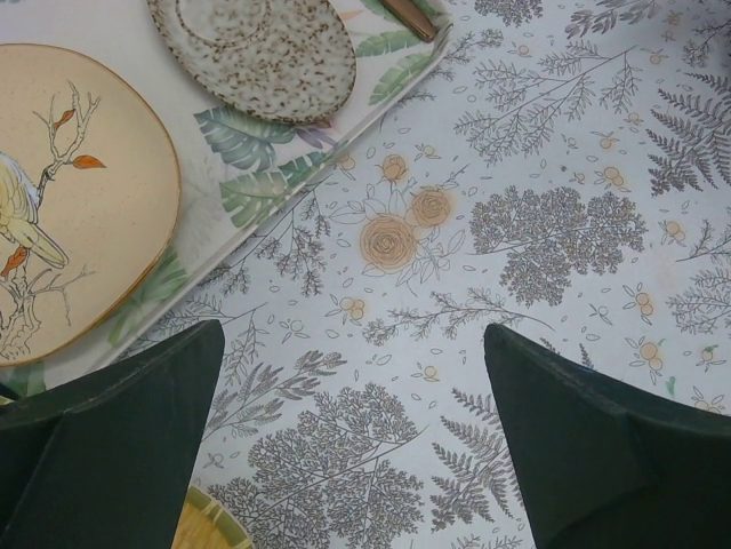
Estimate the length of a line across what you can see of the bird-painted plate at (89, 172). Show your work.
Real size ≈ 17.4 cm
Edges: (90, 58), (90, 328)
Apparent size = 328 - 58 = 270 px
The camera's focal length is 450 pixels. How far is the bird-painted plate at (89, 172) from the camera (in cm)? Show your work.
Distance = focal length × real size / apparent size = 450 × 17.4 / 270 = 29.0 cm
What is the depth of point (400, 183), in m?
0.323
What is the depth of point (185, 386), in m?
0.121
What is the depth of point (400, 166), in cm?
32.6
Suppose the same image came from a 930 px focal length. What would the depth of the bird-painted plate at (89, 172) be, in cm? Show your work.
Distance = focal length × real size / apparent size = 930 × 17.4 / 270 = 59.9 cm
